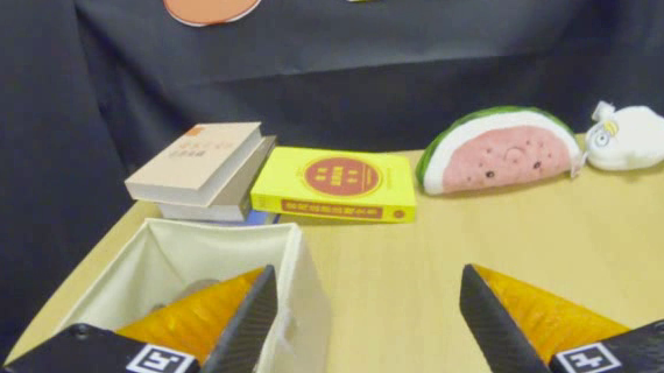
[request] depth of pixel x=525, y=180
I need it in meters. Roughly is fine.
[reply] About 0.60 meters
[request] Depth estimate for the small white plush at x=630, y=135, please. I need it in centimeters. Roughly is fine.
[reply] About 52 centimeters
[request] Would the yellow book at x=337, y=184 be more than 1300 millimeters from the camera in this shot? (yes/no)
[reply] No
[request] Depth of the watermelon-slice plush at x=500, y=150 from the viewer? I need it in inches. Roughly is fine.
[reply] About 23 inches
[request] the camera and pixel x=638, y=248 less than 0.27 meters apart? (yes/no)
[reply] No
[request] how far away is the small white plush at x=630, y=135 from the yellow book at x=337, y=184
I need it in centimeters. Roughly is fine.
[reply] About 54 centimeters
